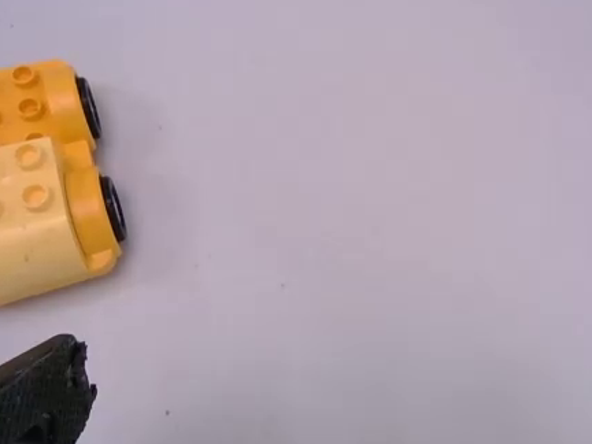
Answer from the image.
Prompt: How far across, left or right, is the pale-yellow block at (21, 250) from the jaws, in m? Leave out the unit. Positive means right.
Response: -0.108

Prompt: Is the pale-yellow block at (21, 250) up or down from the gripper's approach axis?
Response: down

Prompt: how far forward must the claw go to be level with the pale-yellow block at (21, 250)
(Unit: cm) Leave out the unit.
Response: 7.6

